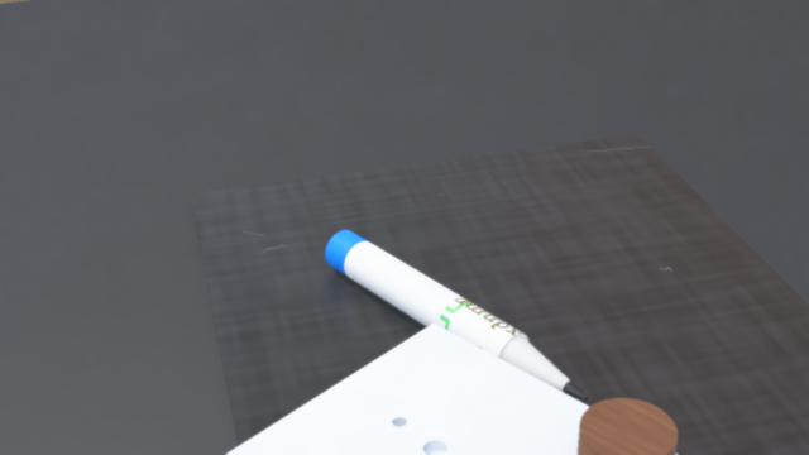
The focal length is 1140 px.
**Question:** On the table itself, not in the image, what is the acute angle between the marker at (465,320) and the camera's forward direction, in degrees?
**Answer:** 41

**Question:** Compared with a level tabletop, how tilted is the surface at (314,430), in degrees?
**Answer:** 0

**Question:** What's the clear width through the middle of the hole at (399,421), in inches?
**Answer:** 0.2

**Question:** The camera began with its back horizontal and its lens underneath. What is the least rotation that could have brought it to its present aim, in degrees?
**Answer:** 59

